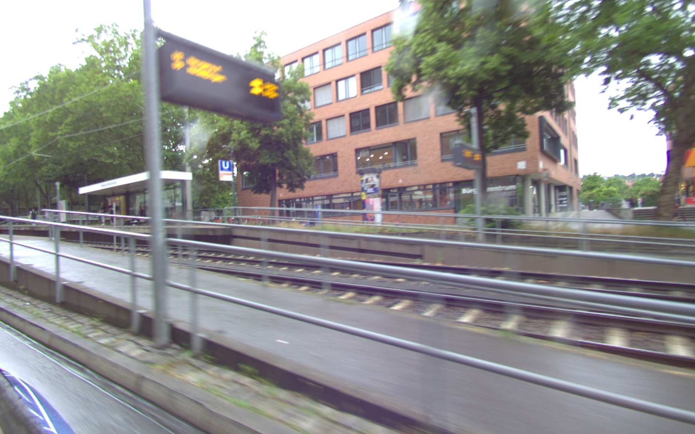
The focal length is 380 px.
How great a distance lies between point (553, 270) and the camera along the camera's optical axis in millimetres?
9645

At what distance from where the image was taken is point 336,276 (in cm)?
979

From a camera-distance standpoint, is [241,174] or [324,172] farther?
[324,172]

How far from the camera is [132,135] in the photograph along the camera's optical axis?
30.2 metres

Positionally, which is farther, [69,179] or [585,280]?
[69,179]

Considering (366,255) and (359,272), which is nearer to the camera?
(359,272)

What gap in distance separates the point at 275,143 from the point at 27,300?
20587 mm

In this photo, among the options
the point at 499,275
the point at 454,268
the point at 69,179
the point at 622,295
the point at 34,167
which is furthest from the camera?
the point at 69,179

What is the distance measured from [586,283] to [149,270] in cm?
901

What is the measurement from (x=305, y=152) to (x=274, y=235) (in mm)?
15477

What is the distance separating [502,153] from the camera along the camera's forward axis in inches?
1051

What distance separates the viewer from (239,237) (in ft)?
56.2

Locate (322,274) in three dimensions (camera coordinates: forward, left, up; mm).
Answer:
(10042, 666, -1487)

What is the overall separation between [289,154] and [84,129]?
70.8ft

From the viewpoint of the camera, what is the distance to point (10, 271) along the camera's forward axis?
22.7 feet

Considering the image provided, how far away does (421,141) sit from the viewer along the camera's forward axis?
3016cm

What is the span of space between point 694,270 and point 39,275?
12.7 metres

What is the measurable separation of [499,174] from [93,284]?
85.1 feet

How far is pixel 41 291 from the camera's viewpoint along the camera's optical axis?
20.1 feet

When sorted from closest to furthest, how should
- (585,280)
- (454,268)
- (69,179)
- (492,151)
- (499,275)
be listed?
(585,280), (499,275), (454,268), (492,151), (69,179)

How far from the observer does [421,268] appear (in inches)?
423

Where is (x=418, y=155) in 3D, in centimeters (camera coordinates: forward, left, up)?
(3026, -567, 478)

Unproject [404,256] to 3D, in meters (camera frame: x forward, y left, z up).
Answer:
(12.34, -1.84, -1.25)
